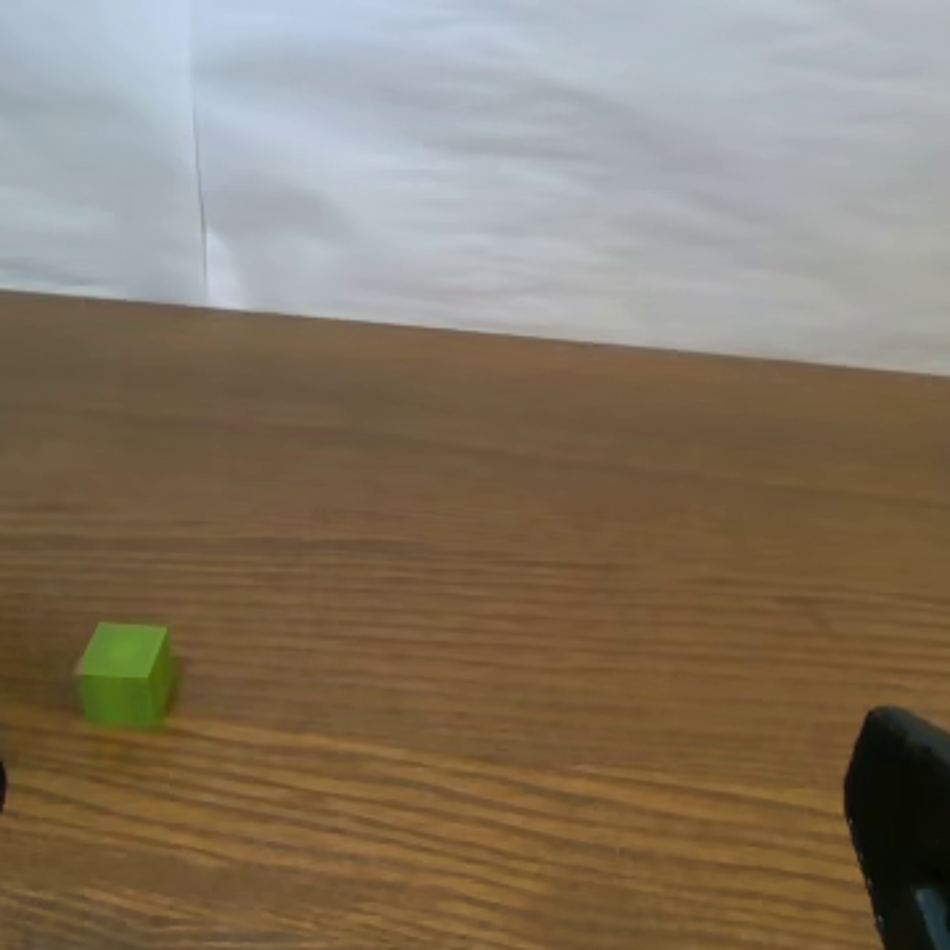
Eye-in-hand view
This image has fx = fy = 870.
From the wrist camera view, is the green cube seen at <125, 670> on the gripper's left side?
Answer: yes
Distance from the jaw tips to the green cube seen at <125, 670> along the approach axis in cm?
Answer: 16.5
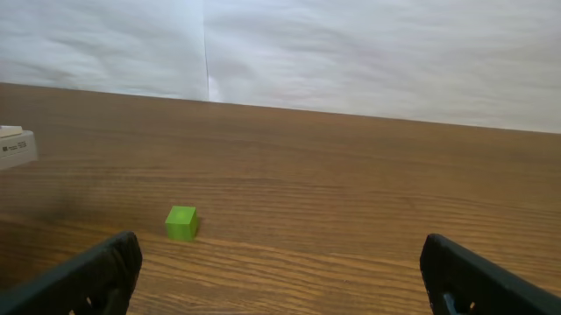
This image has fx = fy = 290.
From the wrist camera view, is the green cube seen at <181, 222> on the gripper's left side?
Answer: yes
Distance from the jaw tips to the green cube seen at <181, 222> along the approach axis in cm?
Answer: 16.3
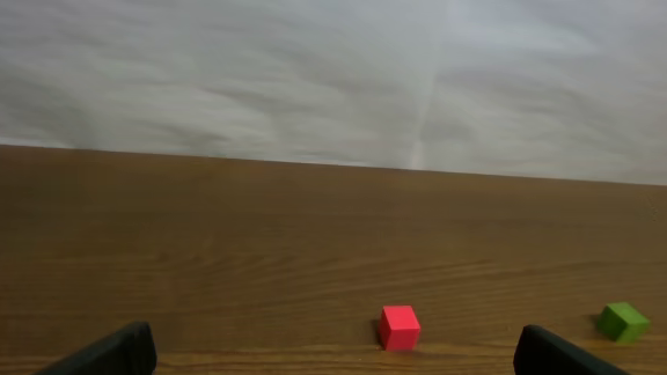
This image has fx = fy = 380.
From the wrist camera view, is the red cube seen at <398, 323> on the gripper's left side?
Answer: no
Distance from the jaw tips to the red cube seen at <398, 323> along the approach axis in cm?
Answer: 16.9
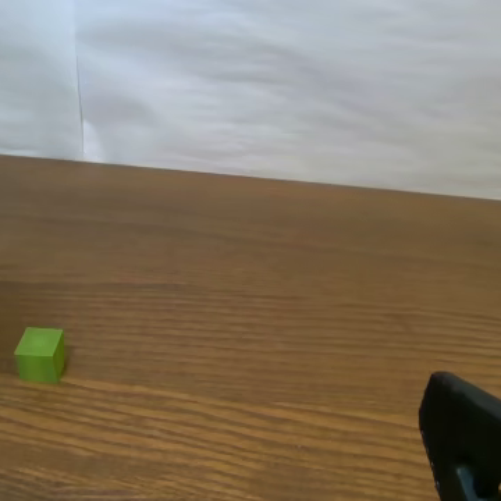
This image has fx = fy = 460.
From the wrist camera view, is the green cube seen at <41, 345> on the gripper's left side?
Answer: yes
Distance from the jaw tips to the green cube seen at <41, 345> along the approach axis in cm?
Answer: 17.1
